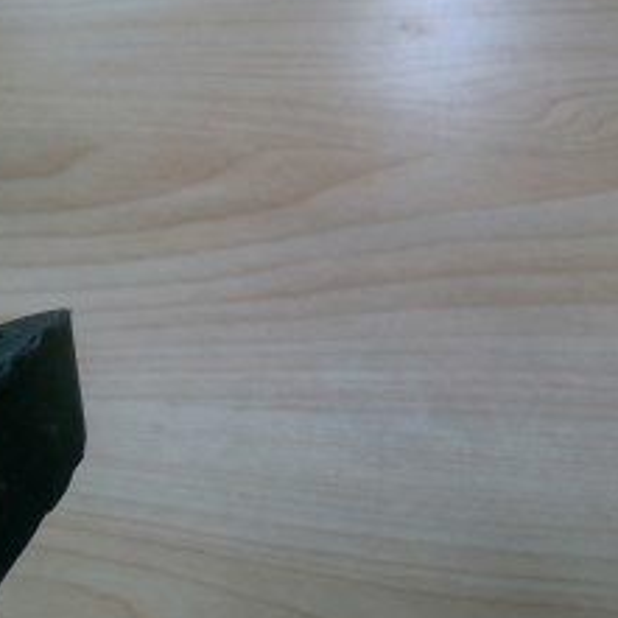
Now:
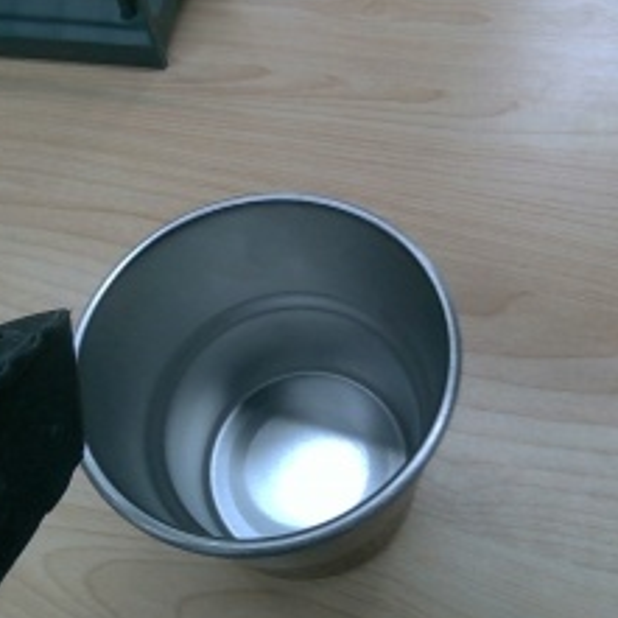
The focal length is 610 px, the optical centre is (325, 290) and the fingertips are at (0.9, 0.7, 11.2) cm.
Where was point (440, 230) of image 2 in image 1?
[17, 103]
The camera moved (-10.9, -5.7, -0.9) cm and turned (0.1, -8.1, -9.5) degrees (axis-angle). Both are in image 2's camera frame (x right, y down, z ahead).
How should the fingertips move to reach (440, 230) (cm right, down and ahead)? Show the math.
Same point in image 1: (17, 103)
Lens distortion: small
Corrected for the turn = (17, 103) rotated by (-0.1, 8.1, 9.5) degrees = (151, 76)
Shift in x = 151 - 440 = -289 px
Pixels from centre = 151 - 325 = -174 px
Depth = (focal length * move right - pixels from centre * move ahead) / shift = (610 * (-10.9) - (-174) * (-0.9)) / (-289) = (-6649 - 156.6) / (-289) = -6805.6 / (-289) = 23.5 cm
Right of the camera = (x - centre x) * depth / focal length = (440 - 325) * 23.5 / 610 = 4.4 cm
Down from the camera = (y - centre y) * depth / focal length = (230 - 290) * 23.5 / 610 = -2.3 cm
Offset = (right, down, depth) - fingertips = (4.4, -2.3, 23.5) - (0.9, 0.7, 11.2) = (3.5, -3.0, 12.3) cm
Between the fingers? no
